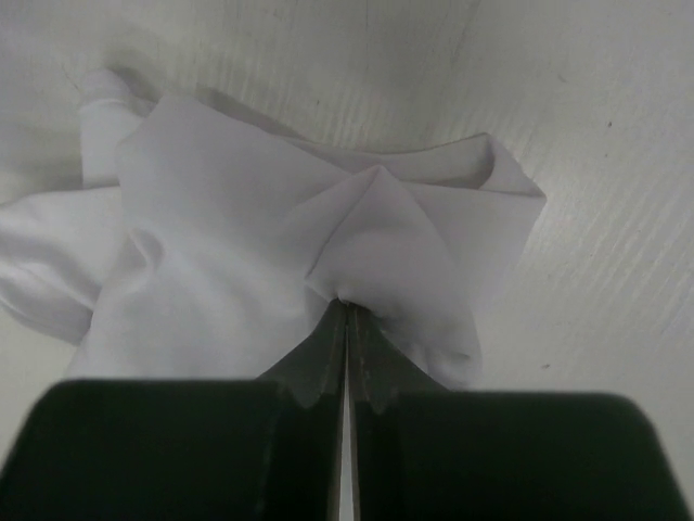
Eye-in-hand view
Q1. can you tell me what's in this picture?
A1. a crumpled piece of white fabric lies on a pale surface, with the two dark fingers of a gripper at its edge.

Q2. Estimate the true distance between the spot at pixel (326, 354) and the white t-shirt at (239, 217). Use cm.
A2. 7.8cm

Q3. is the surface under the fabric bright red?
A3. no, the surface is a pale whitish grey.

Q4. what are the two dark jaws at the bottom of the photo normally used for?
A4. they're used for gripping and picking things up.

